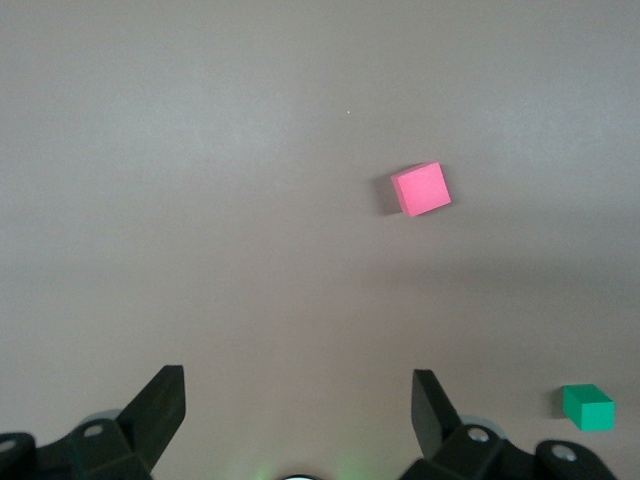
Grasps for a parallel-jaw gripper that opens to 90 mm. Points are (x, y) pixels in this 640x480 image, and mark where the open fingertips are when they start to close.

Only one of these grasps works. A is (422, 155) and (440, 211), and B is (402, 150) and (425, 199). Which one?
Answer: A

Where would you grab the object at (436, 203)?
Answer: [[392, 198], [445, 178]]

